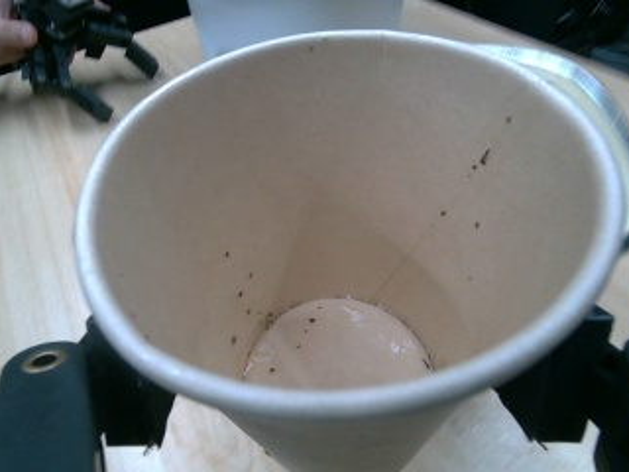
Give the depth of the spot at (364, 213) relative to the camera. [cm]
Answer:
About 14.5 cm.
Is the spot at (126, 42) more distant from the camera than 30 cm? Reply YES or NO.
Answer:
YES.
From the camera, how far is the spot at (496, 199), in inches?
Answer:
About 3.7 in.
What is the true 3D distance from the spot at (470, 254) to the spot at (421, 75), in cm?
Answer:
About 4.5 cm.
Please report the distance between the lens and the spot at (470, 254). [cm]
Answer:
About 10.8 cm.
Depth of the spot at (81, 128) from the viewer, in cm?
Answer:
About 42.8 cm.
